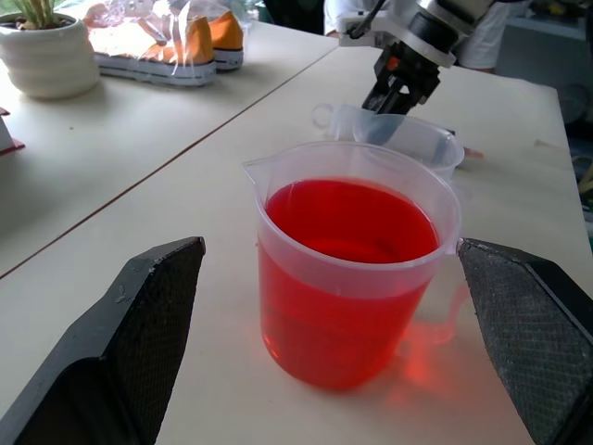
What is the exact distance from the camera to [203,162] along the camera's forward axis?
0.35 metres

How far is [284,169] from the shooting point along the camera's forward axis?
0.19m

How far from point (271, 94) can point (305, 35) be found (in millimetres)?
293

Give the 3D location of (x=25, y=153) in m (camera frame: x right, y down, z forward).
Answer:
(-0.251, -0.067, 0.336)

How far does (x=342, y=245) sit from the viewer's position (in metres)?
0.22

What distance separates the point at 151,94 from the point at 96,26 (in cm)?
13.8

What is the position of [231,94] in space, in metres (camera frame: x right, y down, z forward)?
(-0.083, -0.169, 0.472)

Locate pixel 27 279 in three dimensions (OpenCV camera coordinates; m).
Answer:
(-0.174, 0.035, 0.234)

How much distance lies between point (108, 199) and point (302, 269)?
22.2 centimetres

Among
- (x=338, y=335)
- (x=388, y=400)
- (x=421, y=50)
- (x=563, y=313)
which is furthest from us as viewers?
(x=421, y=50)

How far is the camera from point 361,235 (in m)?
0.21

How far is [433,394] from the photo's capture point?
200 mm

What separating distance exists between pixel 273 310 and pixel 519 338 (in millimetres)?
117

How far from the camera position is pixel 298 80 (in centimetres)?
52.7

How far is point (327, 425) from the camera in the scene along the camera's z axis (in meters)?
0.18

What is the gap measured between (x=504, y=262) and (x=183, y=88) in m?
0.47

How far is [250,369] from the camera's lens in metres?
0.20

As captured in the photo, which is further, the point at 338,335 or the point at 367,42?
the point at 367,42

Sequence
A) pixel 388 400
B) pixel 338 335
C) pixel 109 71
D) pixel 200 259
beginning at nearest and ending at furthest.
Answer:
pixel 200 259 → pixel 338 335 → pixel 388 400 → pixel 109 71

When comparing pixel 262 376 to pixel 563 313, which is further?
pixel 262 376

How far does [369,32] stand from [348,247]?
238mm

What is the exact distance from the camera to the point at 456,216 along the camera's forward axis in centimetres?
15.7

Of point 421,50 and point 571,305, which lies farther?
point 421,50
